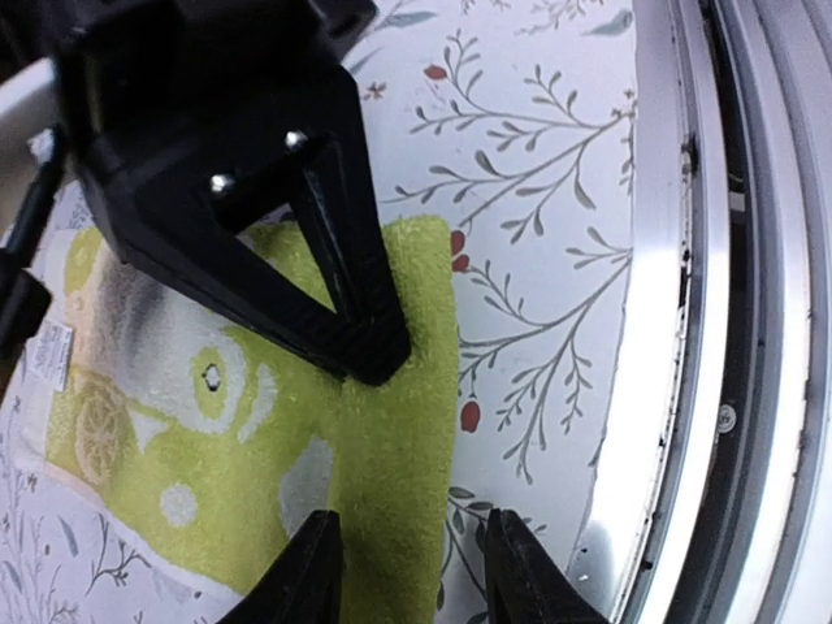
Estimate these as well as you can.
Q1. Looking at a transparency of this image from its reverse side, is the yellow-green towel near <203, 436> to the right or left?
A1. right

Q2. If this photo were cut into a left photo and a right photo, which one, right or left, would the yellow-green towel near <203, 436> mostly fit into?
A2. left

